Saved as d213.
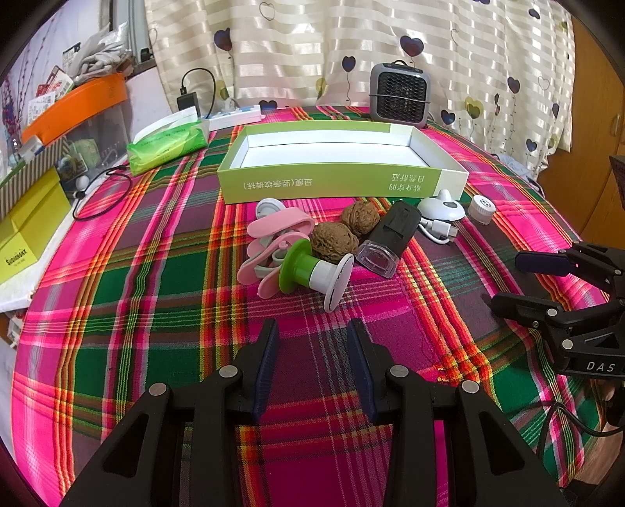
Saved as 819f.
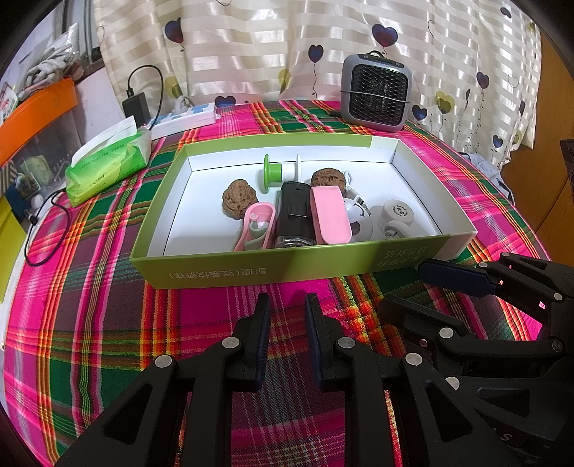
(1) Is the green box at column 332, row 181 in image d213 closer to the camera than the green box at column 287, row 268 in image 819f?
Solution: no
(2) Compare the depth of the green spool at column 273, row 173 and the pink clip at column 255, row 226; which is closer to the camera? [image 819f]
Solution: pink clip
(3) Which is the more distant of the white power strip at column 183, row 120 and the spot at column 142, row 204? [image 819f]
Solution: white power strip at column 183, row 120
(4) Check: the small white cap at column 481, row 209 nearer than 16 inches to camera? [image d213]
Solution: yes
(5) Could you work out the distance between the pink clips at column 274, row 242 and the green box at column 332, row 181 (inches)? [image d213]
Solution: 3.4
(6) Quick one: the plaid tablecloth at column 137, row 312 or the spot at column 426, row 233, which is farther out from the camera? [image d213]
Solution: spot at column 426, row 233
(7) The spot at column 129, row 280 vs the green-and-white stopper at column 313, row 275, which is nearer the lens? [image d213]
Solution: green-and-white stopper at column 313, row 275
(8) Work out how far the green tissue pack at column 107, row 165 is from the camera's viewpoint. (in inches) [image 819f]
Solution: 7.9
